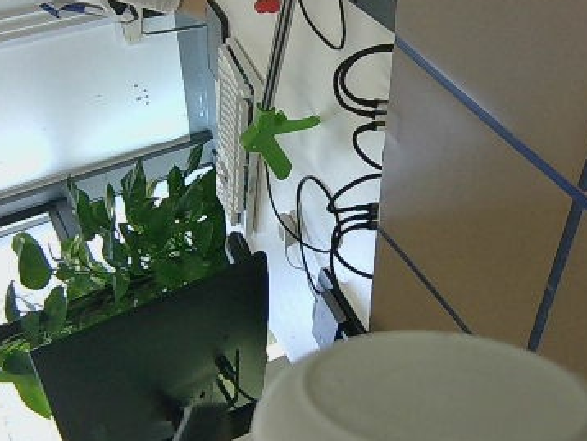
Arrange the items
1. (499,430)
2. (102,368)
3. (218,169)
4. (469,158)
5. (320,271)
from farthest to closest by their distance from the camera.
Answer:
1. (218,169)
2. (320,271)
3. (102,368)
4. (469,158)
5. (499,430)

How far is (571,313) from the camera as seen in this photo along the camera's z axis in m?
0.580

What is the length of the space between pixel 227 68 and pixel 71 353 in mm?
530

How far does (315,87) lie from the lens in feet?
3.403

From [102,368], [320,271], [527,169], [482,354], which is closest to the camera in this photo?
[482,354]

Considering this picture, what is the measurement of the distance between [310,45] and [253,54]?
22.4cm

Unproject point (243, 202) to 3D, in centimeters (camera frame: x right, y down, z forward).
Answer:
(-9.5, -3.5, 147.1)

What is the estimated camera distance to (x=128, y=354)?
40.50 inches

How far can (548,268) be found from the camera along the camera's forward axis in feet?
1.921

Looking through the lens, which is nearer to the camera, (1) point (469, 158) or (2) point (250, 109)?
(1) point (469, 158)

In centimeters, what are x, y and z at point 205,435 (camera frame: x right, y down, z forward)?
(-1.6, 3.9, 14.3)

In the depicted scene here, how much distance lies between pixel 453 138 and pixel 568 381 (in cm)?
53.2

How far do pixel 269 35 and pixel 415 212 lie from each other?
1.575ft

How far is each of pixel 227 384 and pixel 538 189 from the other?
0.751 metres

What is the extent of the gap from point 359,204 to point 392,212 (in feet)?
0.627

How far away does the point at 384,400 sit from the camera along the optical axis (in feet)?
0.410

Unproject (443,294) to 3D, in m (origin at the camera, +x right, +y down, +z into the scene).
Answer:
(0.150, 0.074, 0.760)

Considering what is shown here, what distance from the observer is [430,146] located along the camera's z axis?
2.244 ft

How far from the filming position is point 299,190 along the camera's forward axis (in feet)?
4.021

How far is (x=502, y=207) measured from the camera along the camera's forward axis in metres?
0.615

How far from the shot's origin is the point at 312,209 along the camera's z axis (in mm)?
1201

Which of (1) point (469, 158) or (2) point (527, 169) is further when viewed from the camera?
(1) point (469, 158)

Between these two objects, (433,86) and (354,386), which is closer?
(354,386)
